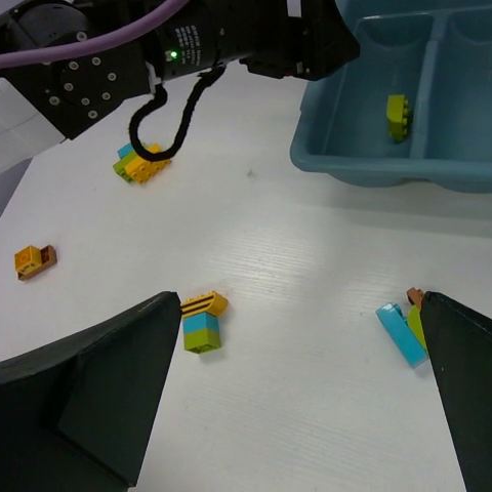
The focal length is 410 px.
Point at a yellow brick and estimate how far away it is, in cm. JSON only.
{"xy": [29, 258], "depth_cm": 60.9}
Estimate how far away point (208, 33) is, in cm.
29.6
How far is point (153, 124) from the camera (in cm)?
69.2
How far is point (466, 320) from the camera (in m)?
0.109
